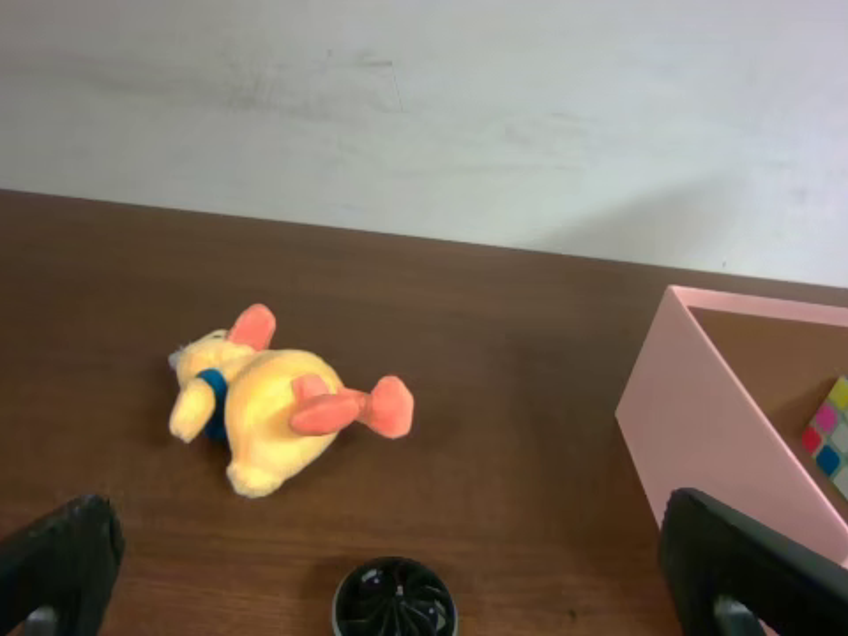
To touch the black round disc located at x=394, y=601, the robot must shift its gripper zero centimetres right, fourteen centimetres down and nine centimetres forward.
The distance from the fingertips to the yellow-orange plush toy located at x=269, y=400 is twenty-one centimetres.
